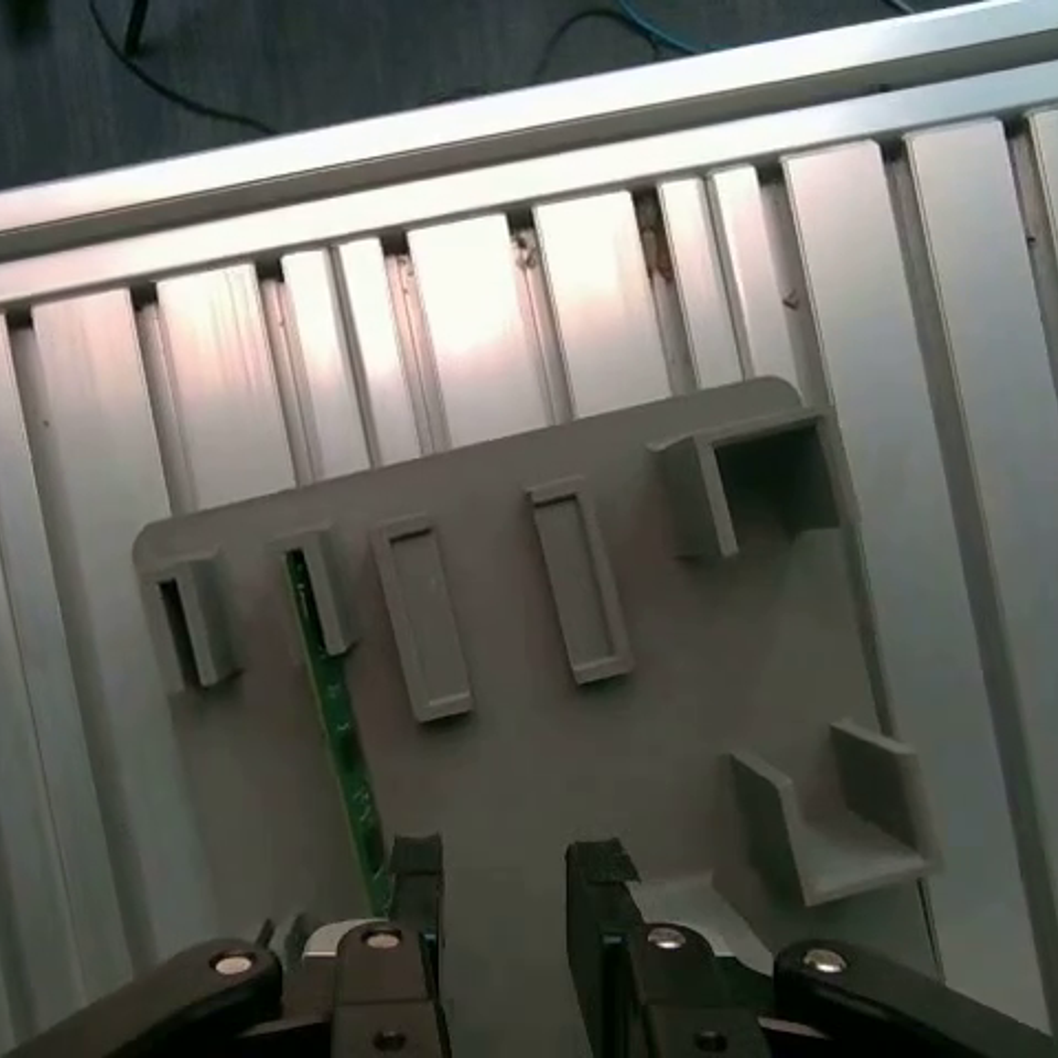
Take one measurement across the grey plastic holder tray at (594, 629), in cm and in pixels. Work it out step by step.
Actual size ~ 20.7 cm
Edges: (200, 828), (867, 668)
Size in the image = sqrt((867 - 200)**2 + (828 - 668)**2) = 686 px
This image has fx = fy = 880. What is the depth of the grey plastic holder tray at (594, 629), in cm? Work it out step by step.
Depth = focal length * actual size / size in the image = 880 * 20.7 / 686 = 26.6 cm
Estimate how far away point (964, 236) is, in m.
0.271
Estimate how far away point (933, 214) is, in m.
0.271
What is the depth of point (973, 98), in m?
0.270
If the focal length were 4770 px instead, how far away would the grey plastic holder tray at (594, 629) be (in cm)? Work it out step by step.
Depth = focal length * actual size / size in the image = 4770 * 20.7 / 686 = 143.9 cm
